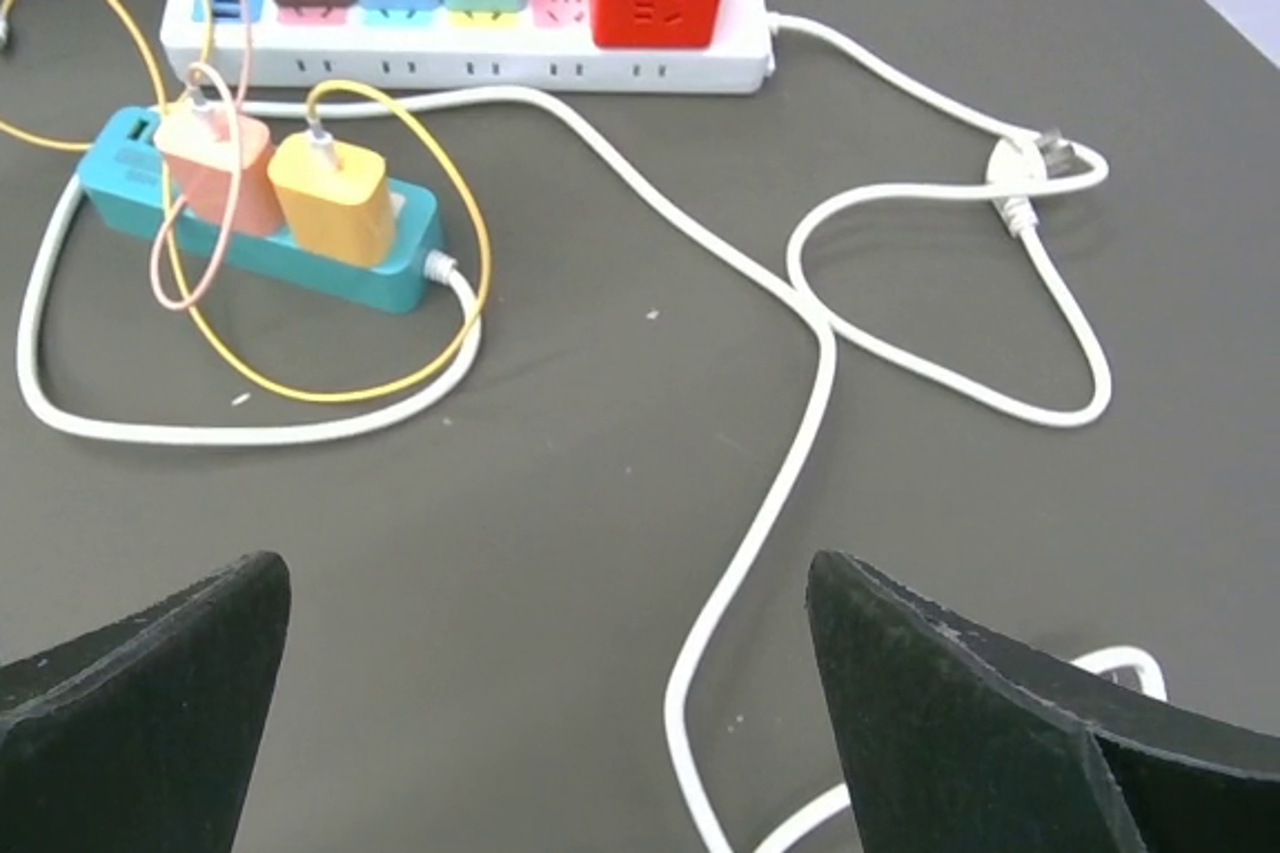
With x set to the teal socket strip's center column, would img[:, :x] contain the yellow plug's center?
No

To swap the places of the yellow plug and the teal socket strip, which way in the image must the yellow plug move, right or left?
Left

